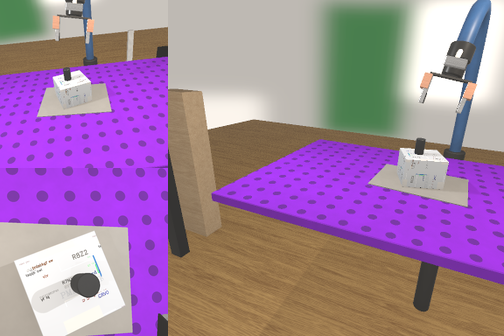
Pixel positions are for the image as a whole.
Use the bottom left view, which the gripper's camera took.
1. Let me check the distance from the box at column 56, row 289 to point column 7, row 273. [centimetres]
about 12.7 cm
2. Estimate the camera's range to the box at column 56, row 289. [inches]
about 10.1 in
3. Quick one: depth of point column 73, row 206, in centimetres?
about 38.0 cm
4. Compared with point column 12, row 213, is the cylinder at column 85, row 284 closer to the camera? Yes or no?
yes
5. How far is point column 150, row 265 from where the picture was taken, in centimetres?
about 40.2 cm
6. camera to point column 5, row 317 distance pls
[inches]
about 12.6 in
